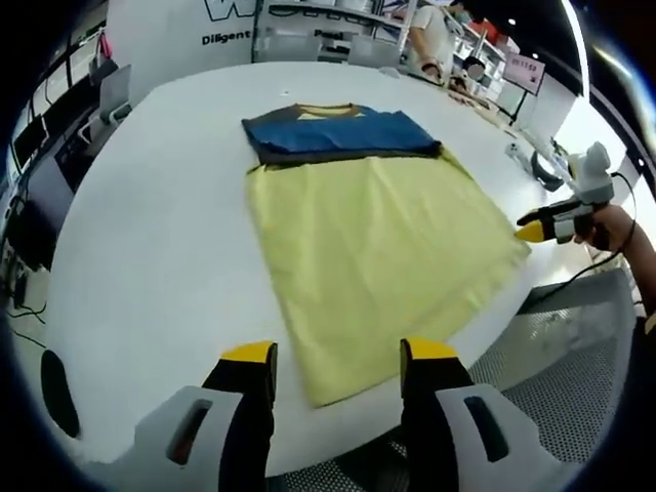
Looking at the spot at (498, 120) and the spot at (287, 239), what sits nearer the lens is the spot at (287, 239).
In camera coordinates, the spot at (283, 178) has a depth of 22.8 cm.
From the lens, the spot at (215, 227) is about 18.2 cm away.
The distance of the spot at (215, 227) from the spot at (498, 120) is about 162.0 cm.
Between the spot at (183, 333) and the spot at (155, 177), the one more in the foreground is the spot at (183, 333).
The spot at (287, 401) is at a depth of 11.6 cm.
